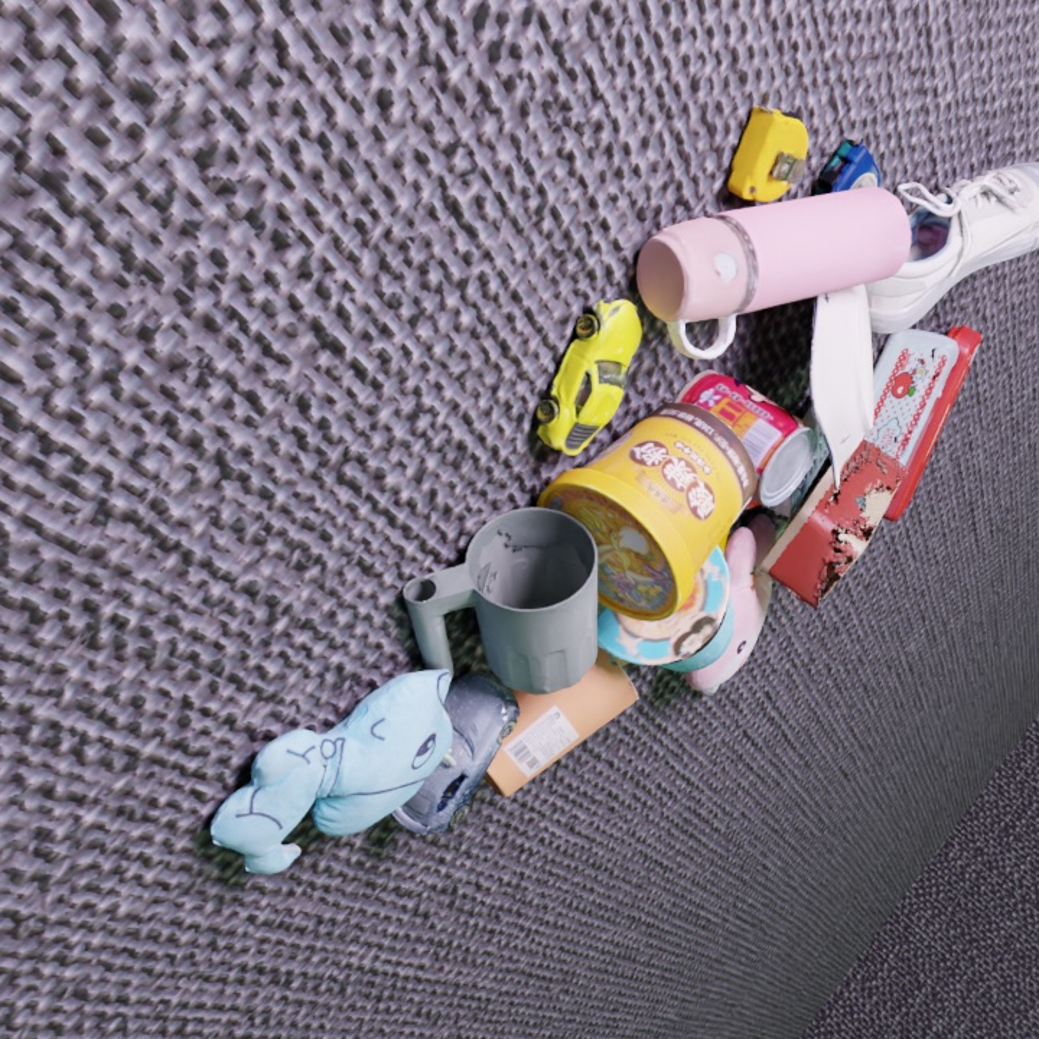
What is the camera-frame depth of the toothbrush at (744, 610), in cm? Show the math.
Edge pixels: (759, 515), (713, 694)
Physical span across the line of sight: about 17.3 cm
Apparent span = sqrt((759 - 713)^2 + (694 - 515)^2) = 185 px
Focal length: about 1320 px
Distance from the camera = focal length * physical span / apparent span = 1320 * 17.3 / 185 = 123.4 cm
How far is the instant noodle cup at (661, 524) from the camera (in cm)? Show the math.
Edge pixels: (597, 582), (757, 475)
Physical span across the line of sight: about 13.1 cm
Apparent span = sqrt((757 - 597)^2 + (582 - 475)^2) = 192 px
Distance from the camera = focal length * physical span / apparent span = 1320 * 13.1 / 192 = 90.1 cm
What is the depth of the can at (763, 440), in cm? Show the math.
Edge pixels: (700, 373), (796, 495)
Physical span across the line of sight: about 11.2 cm
Apparent span = sqrt((796 - 700)^2 + (495 - 373)^2) = 155 px
Distance from the camera = focal length * physical span / apparent span = 1320 * 11.2 / 155 = 95.4 cm
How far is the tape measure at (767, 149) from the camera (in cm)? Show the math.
Edge pixels: (782, 111), (747, 202)
Physical span across the line of sight: about 6.3 cm
Apparent span = sqrt((782 - 747)^2 + (202 - 111)^2) = 97 px
Distance from the camera = focal length * physical span / apparent span = 1320 * 6.3 / 97 = 85.7 cm
